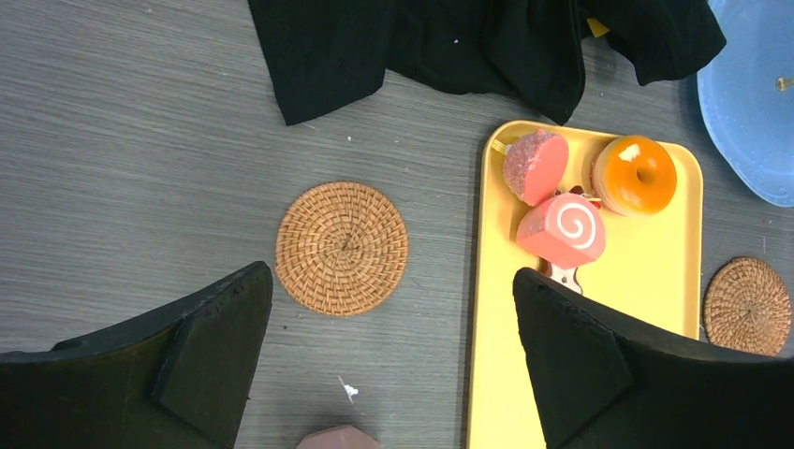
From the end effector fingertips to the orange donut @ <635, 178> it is 26.8 cm.
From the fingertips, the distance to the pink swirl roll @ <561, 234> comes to 19.0 cm.
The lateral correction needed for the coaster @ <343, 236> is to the left.
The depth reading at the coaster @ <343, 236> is 29.5 cm.
